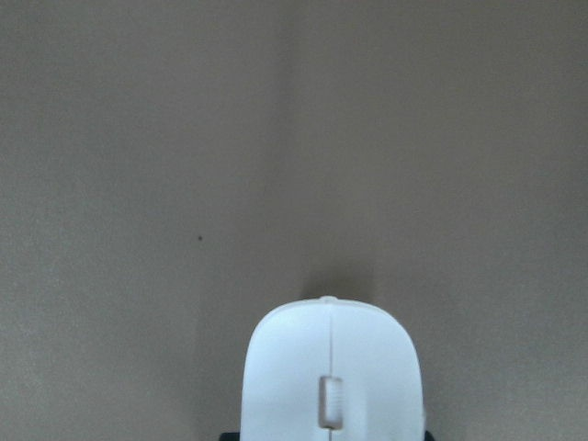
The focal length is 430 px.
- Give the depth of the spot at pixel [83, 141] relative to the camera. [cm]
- 16.4 centimetres
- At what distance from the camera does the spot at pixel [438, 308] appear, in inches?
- 6.6 inches
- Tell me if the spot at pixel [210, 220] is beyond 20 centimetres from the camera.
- No
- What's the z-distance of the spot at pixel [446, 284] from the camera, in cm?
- 16.7 centimetres
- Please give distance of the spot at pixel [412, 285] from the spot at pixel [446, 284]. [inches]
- 0.5 inches
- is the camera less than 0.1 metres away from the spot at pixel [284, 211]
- No
